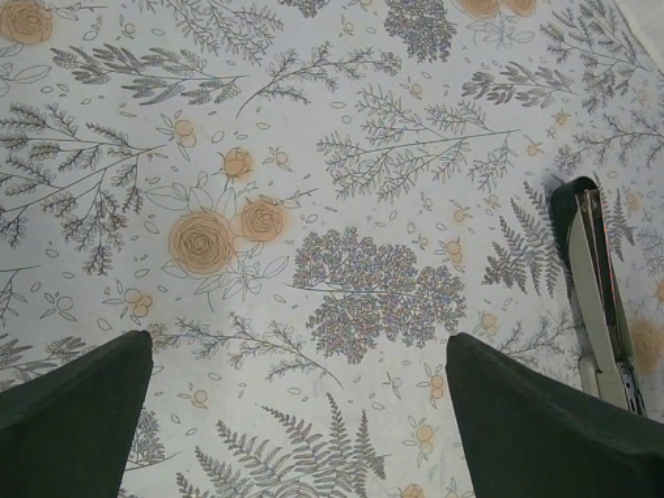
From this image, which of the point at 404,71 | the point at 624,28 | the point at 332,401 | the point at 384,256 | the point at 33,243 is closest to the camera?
the point at 33,243

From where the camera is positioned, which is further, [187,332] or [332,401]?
[332,401]

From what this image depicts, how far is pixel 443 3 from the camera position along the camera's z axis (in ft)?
1.292

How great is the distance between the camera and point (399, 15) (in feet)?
1.242

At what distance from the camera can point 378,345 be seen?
1.122 feet

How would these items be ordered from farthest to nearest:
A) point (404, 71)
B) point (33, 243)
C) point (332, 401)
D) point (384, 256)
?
1. point (404, 71)
2. point (384, 256)
3. point (332, 401)
4. point (33, 243)

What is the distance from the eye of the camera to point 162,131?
309 millimetres

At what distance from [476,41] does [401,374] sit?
0.258 meters

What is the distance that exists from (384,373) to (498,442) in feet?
0.772

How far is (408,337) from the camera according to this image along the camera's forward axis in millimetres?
350

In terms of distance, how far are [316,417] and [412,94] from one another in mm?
235

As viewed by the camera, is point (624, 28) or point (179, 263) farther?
point (624, 28)

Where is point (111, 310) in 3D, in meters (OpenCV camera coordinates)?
(-0.127, 0.035, 0.286)

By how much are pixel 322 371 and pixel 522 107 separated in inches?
10.16

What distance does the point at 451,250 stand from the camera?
1.217 ft

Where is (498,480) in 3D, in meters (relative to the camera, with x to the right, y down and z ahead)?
(0.037, 0.051, 0.110)

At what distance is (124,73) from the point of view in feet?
1.001

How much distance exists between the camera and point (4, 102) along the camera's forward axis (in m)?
0.280

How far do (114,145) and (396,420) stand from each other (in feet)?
0.823

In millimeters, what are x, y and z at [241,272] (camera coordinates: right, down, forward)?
(-57, 15, 315)

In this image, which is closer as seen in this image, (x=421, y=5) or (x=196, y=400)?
(x=196, y=400)

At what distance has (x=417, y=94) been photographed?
0.376 metres

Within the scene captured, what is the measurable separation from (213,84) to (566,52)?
29.4 cm
